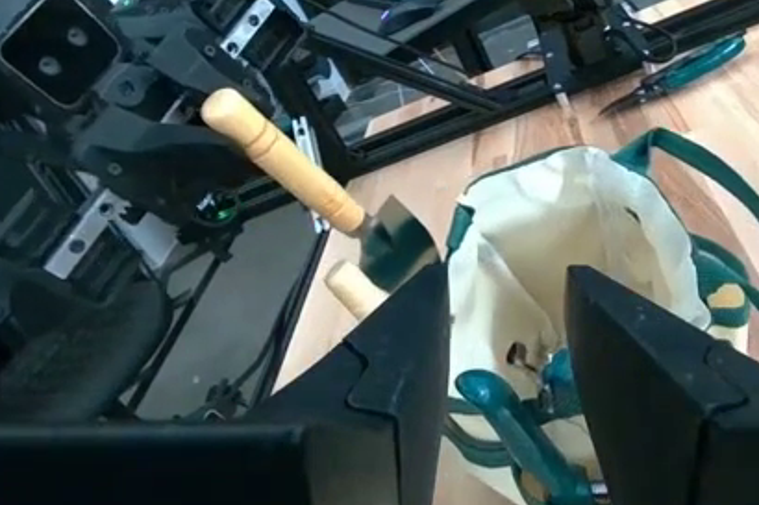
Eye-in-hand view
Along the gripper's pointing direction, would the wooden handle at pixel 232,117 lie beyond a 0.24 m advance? No.
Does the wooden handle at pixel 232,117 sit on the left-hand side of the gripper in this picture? Yes.
